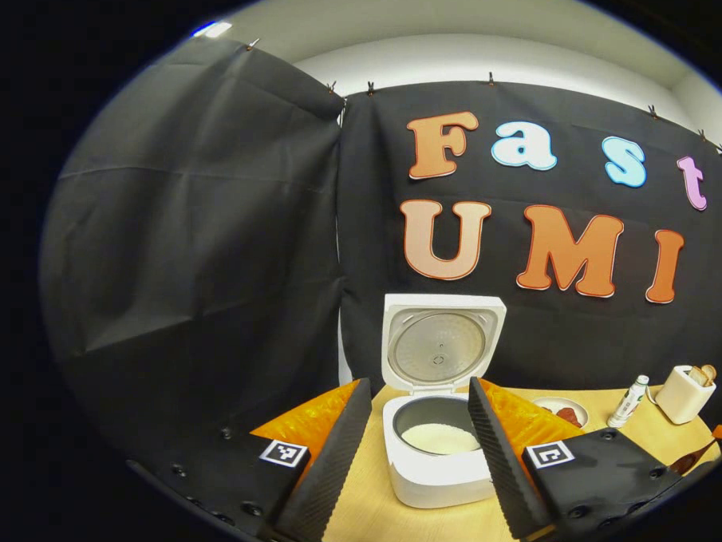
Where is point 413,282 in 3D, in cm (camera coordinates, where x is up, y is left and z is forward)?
(-4.9, -18.9, 90.4)

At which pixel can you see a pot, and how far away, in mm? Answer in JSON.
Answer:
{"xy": [439, 433], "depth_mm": 458}

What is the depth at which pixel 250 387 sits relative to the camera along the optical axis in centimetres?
66.1

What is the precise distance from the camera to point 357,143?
93.5 centimetres

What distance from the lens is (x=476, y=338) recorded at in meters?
0.43

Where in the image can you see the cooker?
(439, 467)

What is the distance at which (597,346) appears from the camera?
0.54 meters

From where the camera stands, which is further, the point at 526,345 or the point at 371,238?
the point at 371,238

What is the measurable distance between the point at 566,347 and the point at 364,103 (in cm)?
137.1

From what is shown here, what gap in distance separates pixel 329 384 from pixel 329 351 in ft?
0.58

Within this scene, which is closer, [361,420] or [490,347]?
[361,420]

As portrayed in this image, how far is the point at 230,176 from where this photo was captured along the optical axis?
0.59 m

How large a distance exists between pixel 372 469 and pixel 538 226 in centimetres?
87.6

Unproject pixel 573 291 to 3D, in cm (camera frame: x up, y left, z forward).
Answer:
(-7.1, -65.6, 59.3)

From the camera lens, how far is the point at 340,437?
3.45 inches

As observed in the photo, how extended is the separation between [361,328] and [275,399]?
489 mm

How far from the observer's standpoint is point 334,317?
1035 millimetres

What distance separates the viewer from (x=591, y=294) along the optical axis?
0.56 meters

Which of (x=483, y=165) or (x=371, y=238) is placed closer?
(x=483, y=165)
